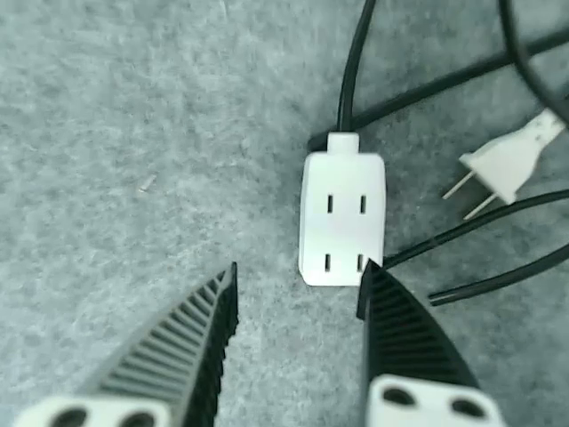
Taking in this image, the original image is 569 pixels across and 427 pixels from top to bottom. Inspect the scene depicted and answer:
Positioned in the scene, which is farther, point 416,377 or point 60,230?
point 60,230

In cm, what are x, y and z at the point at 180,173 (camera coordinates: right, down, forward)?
(-4.2, -1.6, 16.4)

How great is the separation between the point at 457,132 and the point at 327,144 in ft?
0.169

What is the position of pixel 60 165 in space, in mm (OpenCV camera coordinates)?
(-90, -19, 165)

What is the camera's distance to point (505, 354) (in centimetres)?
17.1

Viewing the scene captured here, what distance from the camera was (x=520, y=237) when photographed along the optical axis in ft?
0.540

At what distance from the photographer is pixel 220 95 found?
0.160 m

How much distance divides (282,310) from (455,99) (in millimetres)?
110

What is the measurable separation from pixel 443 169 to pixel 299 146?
0.192ft

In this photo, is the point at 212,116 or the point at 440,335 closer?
the point at 440,335

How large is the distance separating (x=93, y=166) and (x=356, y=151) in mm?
106

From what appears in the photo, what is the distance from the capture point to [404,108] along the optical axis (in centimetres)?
15.9

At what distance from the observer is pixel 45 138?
0.538ft

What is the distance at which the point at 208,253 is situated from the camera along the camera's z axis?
0.551ft

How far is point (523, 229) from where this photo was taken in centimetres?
16.4

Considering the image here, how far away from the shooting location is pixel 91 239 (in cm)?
16.8
